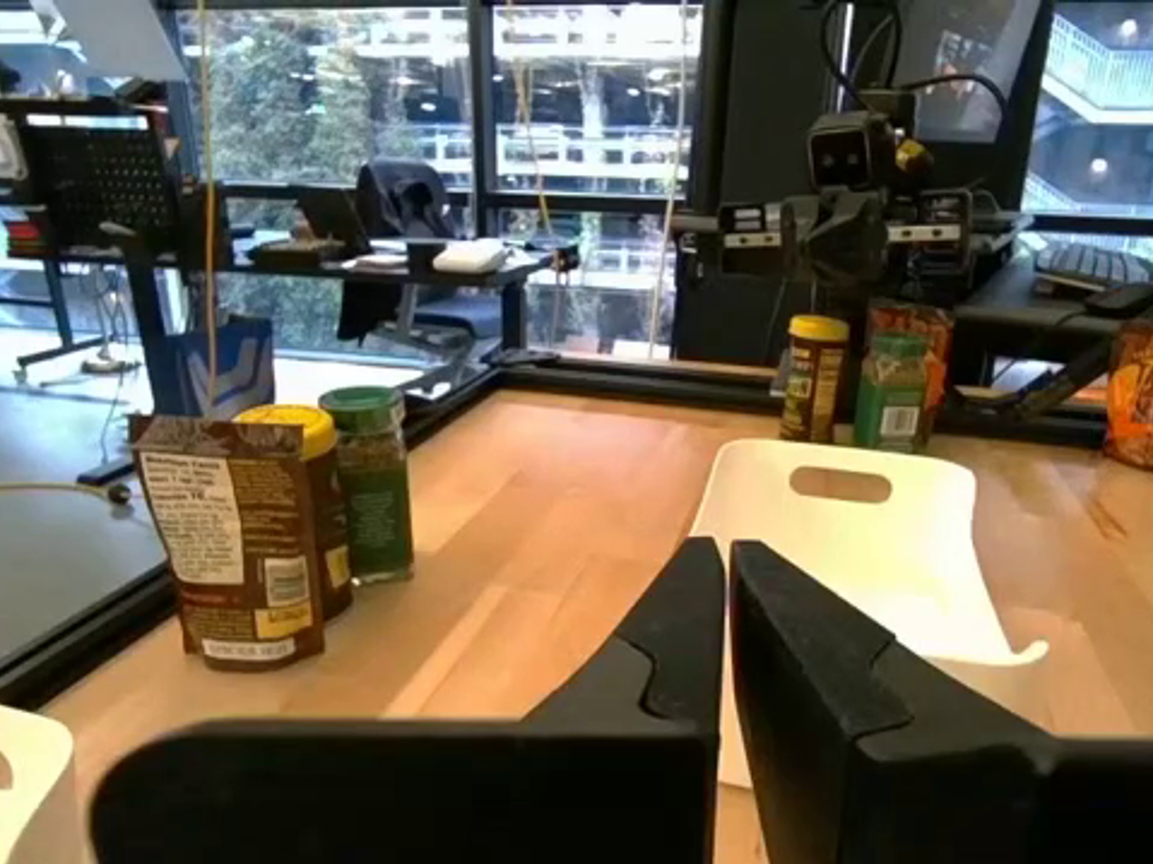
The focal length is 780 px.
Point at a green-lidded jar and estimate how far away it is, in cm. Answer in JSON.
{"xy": [367, 410], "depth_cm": 41.1}
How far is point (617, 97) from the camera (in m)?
3.445
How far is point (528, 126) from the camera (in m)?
3.526
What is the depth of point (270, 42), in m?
3.502
